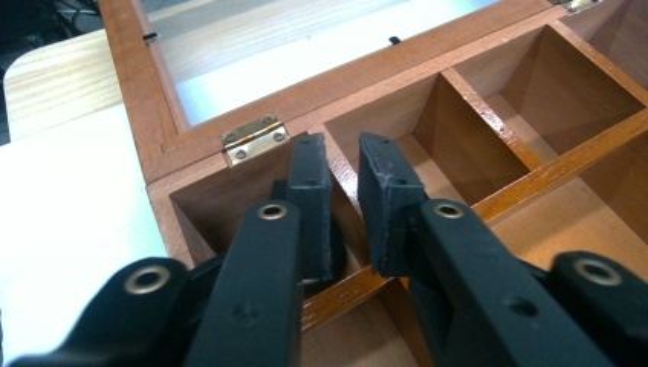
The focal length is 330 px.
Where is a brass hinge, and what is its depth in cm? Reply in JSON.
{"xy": [262, 133], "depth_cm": 13.7}
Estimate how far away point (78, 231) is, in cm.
16.7
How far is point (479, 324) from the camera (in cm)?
5.2
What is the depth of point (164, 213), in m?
0.118
